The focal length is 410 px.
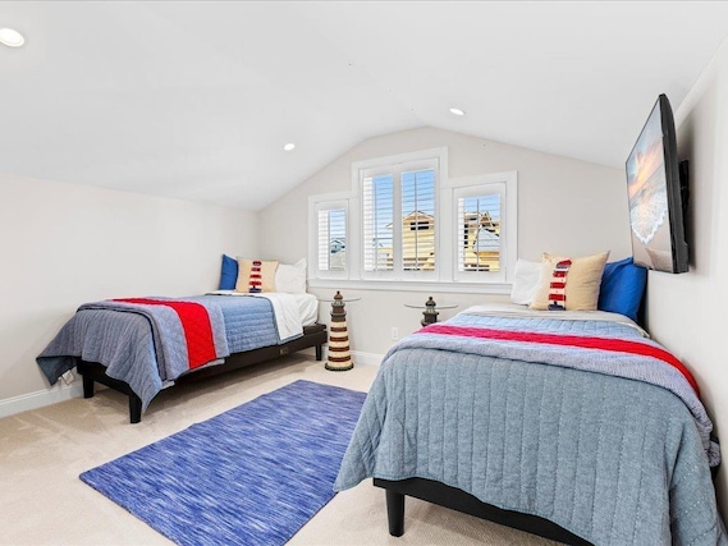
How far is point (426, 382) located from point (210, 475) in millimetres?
1278

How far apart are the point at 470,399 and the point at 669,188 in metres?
0.98

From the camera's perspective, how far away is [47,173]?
9.74ft

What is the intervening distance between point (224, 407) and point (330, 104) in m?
2.55

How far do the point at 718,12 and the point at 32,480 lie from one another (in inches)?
128

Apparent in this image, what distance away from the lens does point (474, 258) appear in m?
3.80

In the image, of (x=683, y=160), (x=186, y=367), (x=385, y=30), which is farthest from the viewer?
(x=186, y=367)

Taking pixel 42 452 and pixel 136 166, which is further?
pixel 136 166

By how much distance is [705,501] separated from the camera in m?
1.14

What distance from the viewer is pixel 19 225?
113 inches

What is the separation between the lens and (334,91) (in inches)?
125

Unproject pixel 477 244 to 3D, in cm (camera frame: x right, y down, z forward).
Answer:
(103, -26, 378)

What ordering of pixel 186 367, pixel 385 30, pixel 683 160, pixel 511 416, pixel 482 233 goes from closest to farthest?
1. pixel 511 416
2. pixel 683 160
3. pixel 385 30
4. pixel 186 367
5. pixel 482 233

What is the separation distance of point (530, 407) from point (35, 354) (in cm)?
343

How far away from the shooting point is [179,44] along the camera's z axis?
90.8 inches

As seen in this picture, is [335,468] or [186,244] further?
[186,244]

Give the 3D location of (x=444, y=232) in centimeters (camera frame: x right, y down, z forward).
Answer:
(76, -39, 391)

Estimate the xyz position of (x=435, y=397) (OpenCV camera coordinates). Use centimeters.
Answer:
(26, 45, 151)

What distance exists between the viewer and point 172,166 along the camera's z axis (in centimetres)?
349

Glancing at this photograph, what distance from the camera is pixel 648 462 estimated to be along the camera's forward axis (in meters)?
1.19

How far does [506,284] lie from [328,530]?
2562 mm

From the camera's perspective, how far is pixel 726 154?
1.24 m
